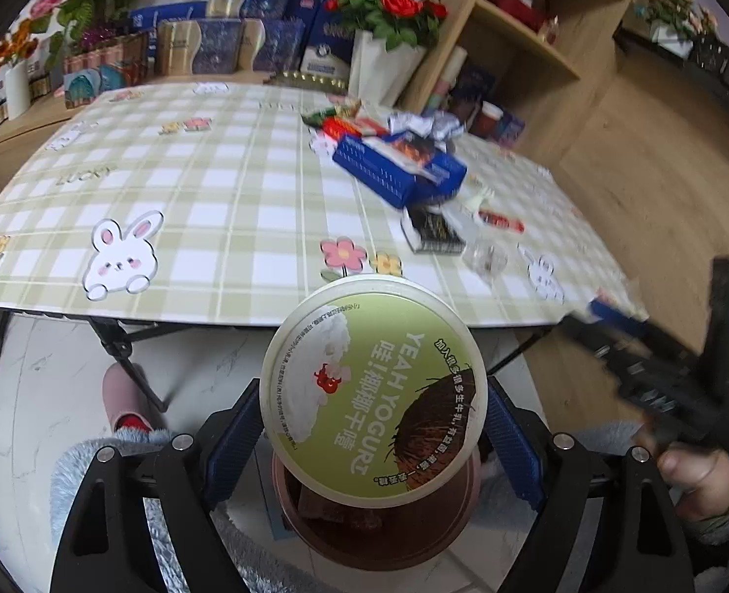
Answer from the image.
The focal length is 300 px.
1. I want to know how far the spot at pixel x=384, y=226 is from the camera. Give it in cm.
30.7 cm
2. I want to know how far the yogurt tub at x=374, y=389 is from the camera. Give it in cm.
9.6 cm
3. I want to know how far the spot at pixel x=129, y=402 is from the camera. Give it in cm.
44.3 cm
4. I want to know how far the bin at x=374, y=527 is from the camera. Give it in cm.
36.1 cm
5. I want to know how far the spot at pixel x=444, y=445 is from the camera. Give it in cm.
9.1 cm
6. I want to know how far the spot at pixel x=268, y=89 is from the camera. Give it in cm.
47.8 cm
